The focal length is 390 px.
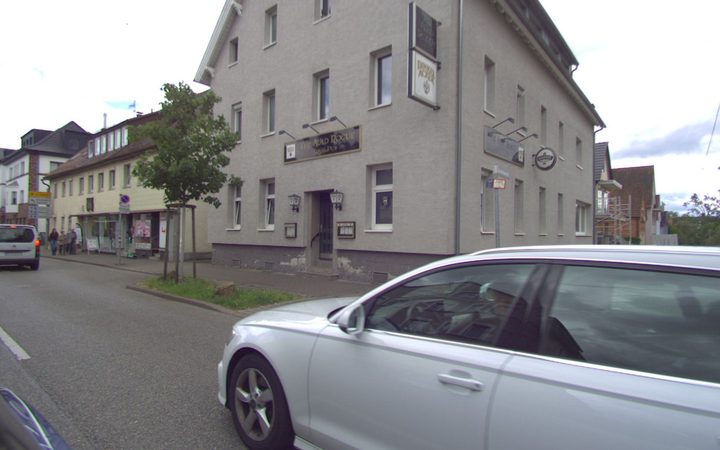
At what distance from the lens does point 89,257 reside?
77.3 feet

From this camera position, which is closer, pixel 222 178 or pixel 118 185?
pixel 222 178

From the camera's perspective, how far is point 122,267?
16836 millimetres

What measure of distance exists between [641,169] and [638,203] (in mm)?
19967

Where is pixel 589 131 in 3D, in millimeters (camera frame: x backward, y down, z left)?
(-23359, -5303, -13324)

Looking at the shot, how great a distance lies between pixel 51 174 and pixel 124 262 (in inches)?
794

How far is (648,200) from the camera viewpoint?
59479 millimetres

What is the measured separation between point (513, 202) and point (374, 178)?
497 centimetres

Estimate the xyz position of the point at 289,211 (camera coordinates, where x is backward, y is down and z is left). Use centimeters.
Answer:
(-1334, -44, 241)

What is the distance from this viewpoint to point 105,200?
82.4 feet

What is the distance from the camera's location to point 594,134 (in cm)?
2417

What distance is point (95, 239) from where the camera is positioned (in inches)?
1010

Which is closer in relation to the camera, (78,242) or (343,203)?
(343,203)

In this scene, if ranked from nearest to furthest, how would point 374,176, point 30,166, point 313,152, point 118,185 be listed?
point 374,176 < point 313,152 < point 118,185 < point 30,166

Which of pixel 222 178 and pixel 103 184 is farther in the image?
pixel 103 184

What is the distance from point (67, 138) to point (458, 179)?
4668cm

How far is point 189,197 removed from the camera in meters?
11.4

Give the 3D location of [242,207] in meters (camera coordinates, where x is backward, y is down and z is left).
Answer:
(-15.13, -0.64, 4.57)

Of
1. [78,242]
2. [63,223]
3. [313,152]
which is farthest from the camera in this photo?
[63,223]

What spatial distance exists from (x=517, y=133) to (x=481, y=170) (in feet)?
10.9

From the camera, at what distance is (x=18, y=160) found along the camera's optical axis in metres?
41.4

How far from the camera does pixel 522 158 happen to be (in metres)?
14.9

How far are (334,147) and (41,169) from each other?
4162 centimetres
